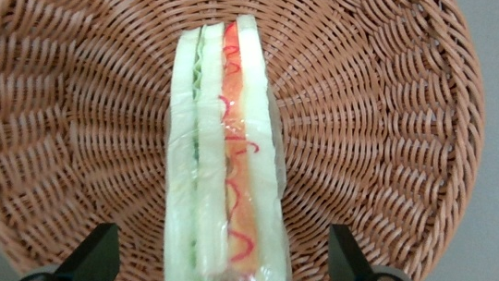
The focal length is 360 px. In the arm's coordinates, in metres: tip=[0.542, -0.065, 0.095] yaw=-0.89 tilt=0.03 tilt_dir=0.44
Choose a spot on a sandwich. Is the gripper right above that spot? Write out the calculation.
Sandwich: pixel (225, 184)
Where the gripper would land: (226, 229)
Offset right in the picture ≈ 0.000 m
Offset up in the picture ≈ 0.026 m
Picture right, in the arm's axes = (cos(yaw), sin(yaw)) = (cos(-0.89), sin(-0.89)) = (0.629, -0.777)
Picture up, in the arm's axes = (-sin(yaw), cos(yaw)) = (0.777, 0.629)
Move = offset right × picture right + offset up × picture up = 0.000 × (0.629, -0.777) + 0.026 × (0.777, 0.629) = (0.020, 0.016) m
New position = tip + move = (0.542, -0.065) + (0.020, 0.016) = (0.562, -0.049) m
Distance to move = √(0.020² + 0.016²) = 0.026 m
Lined up (within 0.02 m)? 0.026 ≥ 0.02, so no
